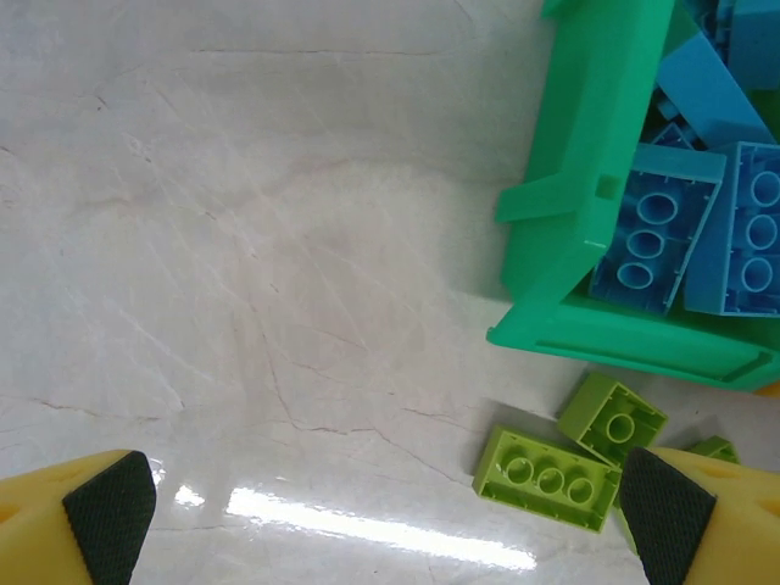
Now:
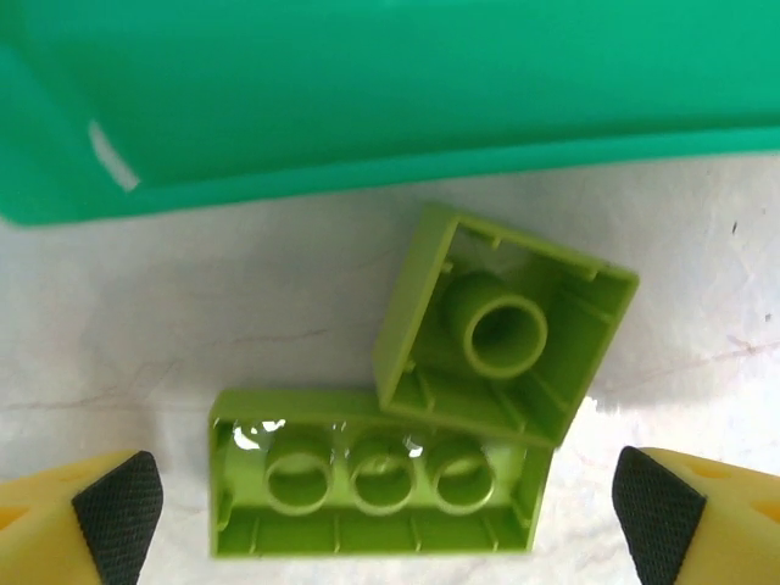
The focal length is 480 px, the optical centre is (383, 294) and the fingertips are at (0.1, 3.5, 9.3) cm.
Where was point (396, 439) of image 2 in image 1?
[555, 464]
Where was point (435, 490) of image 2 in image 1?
[568, 492]
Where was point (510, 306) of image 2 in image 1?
[623, 416]
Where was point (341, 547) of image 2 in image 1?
[527, 506]
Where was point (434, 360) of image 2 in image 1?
[596, 429]
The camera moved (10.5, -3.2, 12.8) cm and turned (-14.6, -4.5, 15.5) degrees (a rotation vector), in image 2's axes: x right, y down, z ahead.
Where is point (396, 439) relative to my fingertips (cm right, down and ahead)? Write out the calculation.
Match in image 1: (555, 464)
Lens distortion: small
Without the rotation = (555, 464) rotated by (14.6, 4.5, -15.5) degrees = (613, 284)
Shift in x = 613 − 396 = 217 px
Pixels from centre = 613 − 383 = 230 px
Depth = (focal length × move right − pixels from centre × move ahead) ÷ shift = (480 × 10.5 − 230 × 12.8) ÷ 217 = (5040 − 2944) ÷ 217 = 2096 ÷ 217 = 9.7 cm
Right of the camera = (x − centre x) × depth ÷ focal length = (396 − 383) × 9.7 ÷ 480 = 0.3 cm
Down from the camera = (y − centre y) × depth ÷ focal length = (439 − 294) × 9.7 ÷ 480 = 2.9 cm
From the fingertips = (right, down, depth) − fingertips = (0.3, 2.9, 9.7) − (0.1, 3.5, 9.3) = (0.2, -0.6, 0.4) cm
Between the fingers? maybe
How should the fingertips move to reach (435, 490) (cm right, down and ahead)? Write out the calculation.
Match in image 1: (568, 492)
Lens distortion: small
Without the rotation = (568, 492) rotated by (14.6, 4.5, -15.5) degrees = (630, 307)
Shift in x = 630 − 435 = 195 px
Pixels from centre = 630 − 383 = 247 px
Depth = (focal length × move right − pixels from centre × move ahead) ÷ shift = (480 × 10.5 − 247 × 12.8) ÷ 195 = (5040 − 3161.6) ÷ 195 = 1878.4 ÷ 195 = 9.6 cm
Right of the camera = (x − centre x) × depth ÷ focal length = (435 − 383) × 9.6 ÷ 480 = 1.0 cm
Down from the camera = (y − centre y) × depth ÷ focal length = (490 − 294) × 9.6 ÷ 480 = 3.9 cm
From the fingertips = (right, down, depth) − fingertips = (1.0, 3.9, 9.6) − (0.1, 3.5, 9.3) = (0.9, 0.4, 0.3) cm
Between the fingers? yes
